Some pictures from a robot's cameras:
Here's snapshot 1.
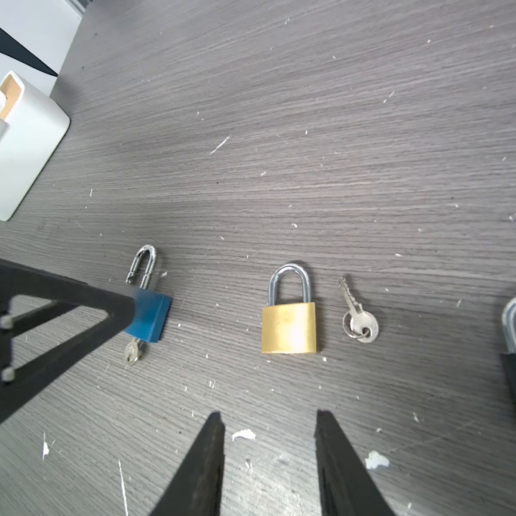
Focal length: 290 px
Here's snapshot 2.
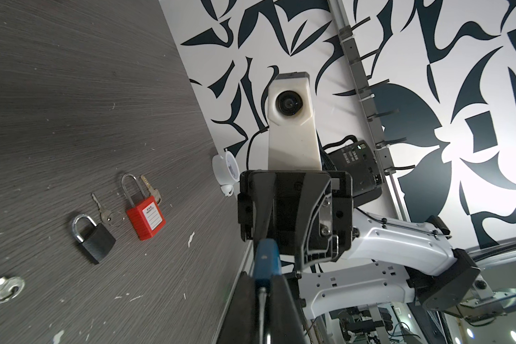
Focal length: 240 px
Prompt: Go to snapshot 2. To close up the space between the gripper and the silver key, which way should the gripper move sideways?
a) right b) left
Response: b) left

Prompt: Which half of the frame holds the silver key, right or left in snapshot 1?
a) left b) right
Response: b) right

